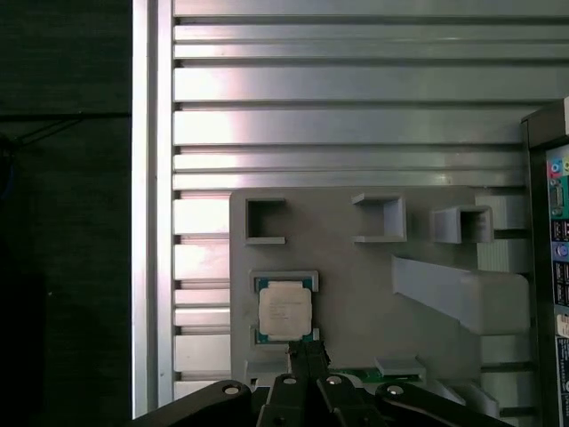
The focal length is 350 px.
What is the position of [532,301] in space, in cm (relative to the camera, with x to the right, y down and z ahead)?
(21.8, 7.3, 30.4)

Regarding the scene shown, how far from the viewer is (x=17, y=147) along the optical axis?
1065mm

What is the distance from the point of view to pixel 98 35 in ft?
3.904

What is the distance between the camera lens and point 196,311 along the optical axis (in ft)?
1.017

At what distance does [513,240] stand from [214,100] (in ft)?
0.981

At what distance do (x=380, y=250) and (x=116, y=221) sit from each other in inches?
41.58

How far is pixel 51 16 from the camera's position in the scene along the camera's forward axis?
3.909 feet

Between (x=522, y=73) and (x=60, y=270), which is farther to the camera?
(x=60, y=270)

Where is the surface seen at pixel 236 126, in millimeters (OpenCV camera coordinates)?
(-41, -81, 317)

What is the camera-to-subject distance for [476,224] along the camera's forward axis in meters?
0.283

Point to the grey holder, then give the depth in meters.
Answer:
(356, 268), 0.307 meters

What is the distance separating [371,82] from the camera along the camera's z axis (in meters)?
0.321

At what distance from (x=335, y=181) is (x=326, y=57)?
0.114 m

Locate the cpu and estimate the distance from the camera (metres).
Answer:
(284, 311), 0.289 metres

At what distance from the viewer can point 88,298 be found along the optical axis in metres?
1.137

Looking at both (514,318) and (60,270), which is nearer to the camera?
(514,318)

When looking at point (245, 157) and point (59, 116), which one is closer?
point (245, 157)

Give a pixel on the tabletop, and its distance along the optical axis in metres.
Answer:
(356,99), 0.320 metres

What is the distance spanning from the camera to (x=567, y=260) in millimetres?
284

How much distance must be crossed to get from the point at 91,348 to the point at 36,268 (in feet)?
1.041
